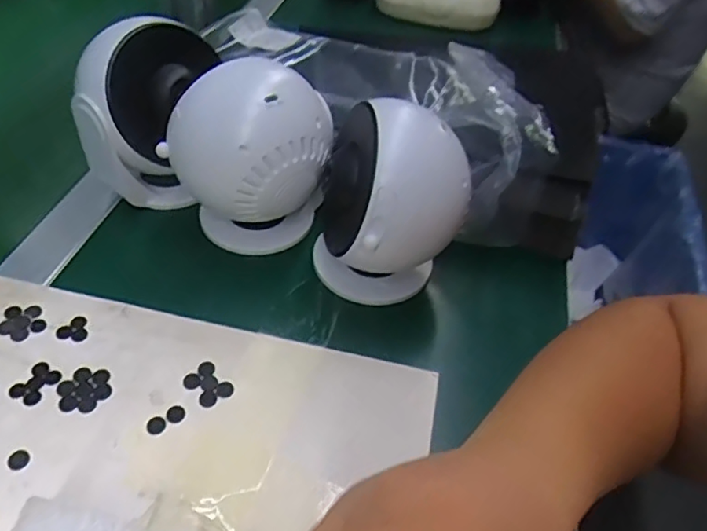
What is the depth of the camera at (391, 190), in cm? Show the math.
Edges: (386, 97), (386, 305)
Physical span ≈ 13.5 cm
Span in pixels = 305 − 97 = 208 px
Focal length ≈ 570 px
Depth = focal length × physical span / span in pixels = 570 × 13.5 / 208 = 37.0 cm
